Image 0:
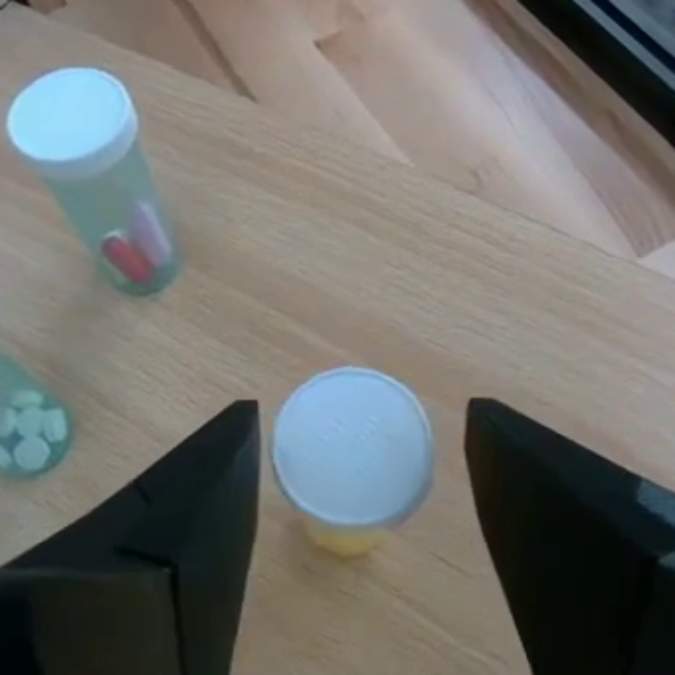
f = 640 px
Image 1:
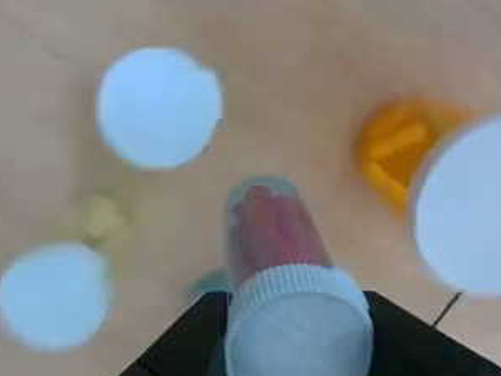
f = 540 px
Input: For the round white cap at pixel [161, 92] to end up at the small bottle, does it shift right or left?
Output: right
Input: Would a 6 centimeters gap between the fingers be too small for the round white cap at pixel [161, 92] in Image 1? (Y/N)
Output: N
